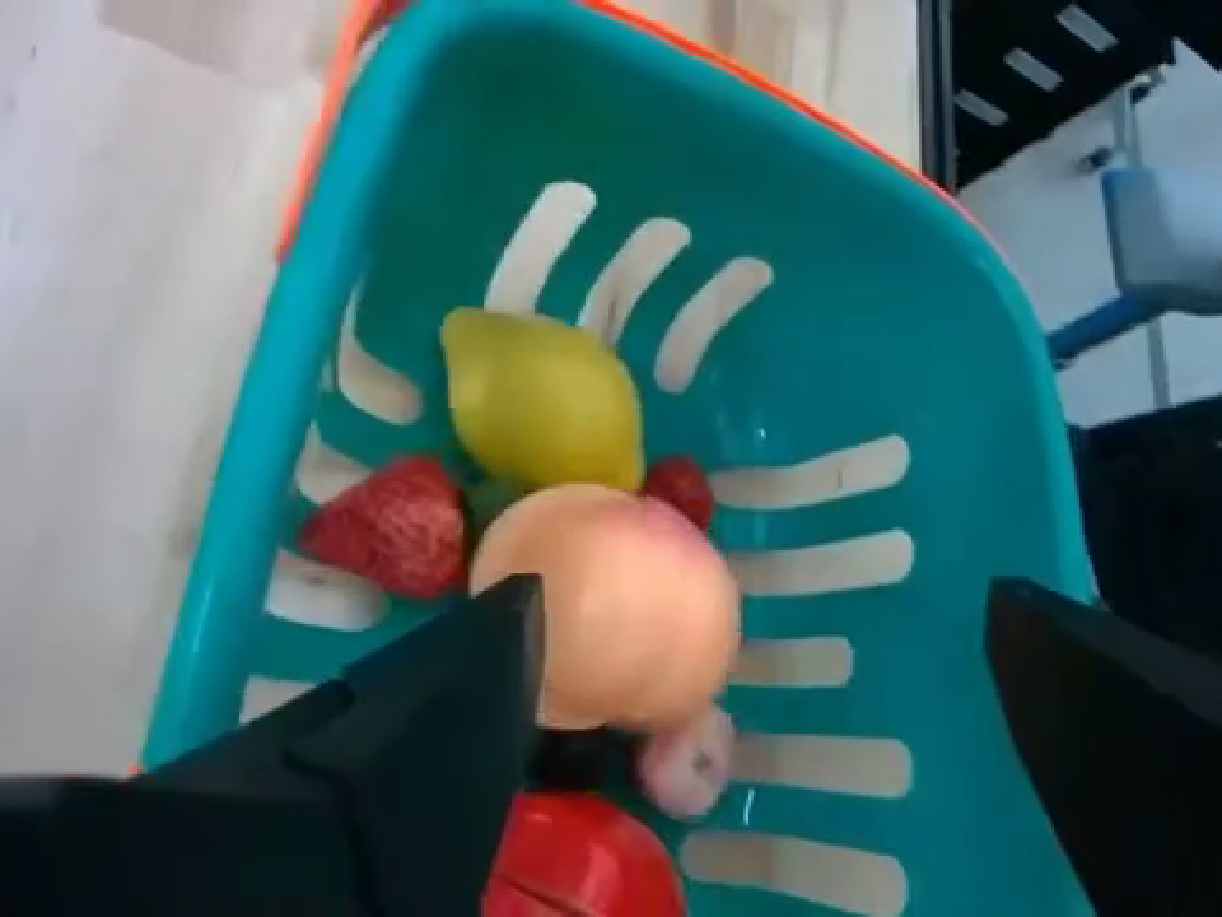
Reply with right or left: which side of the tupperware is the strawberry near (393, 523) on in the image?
left
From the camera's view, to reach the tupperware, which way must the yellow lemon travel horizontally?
right
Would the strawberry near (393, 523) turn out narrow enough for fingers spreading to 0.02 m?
no
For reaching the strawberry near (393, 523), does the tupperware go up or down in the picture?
down
